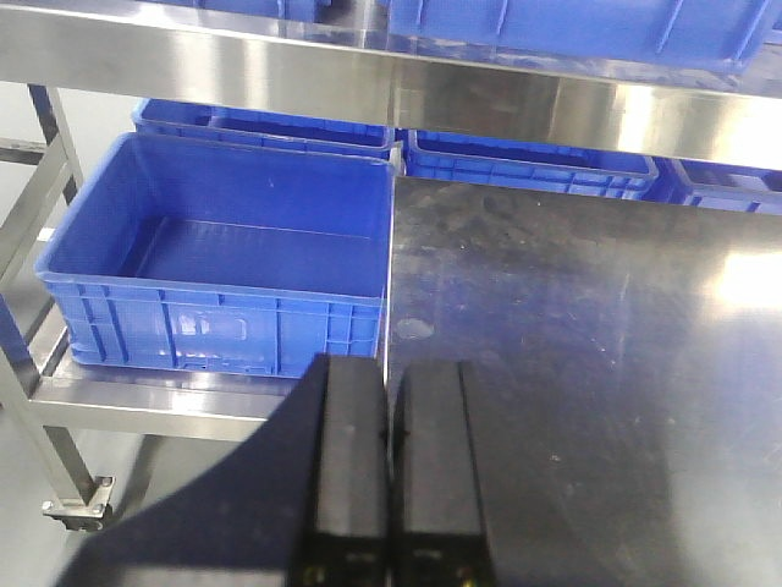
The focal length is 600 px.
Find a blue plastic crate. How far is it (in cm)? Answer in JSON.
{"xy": [438, 155], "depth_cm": 100.7}
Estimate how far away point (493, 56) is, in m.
0.466
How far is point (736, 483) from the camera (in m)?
0.331
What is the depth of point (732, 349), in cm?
40.6
